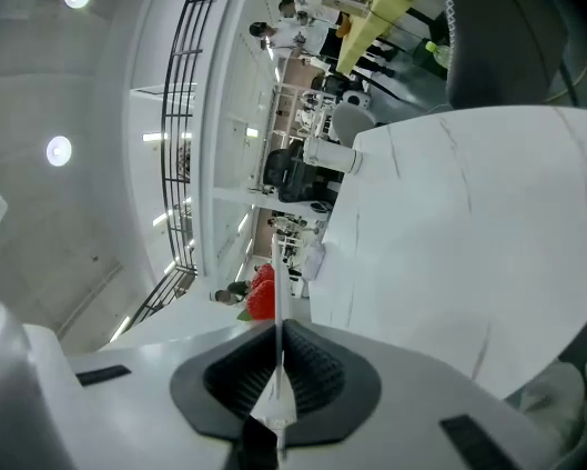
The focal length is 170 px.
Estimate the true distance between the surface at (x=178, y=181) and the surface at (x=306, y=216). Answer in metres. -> 2.91
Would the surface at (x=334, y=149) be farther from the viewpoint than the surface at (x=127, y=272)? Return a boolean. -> false
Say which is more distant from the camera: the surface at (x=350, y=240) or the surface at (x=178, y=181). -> surface at (x=178, y=181)
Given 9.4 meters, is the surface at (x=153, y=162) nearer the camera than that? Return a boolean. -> true
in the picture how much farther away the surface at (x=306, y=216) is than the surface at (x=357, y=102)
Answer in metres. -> 1.04
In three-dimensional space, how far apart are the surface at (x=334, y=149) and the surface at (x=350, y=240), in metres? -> 0.29
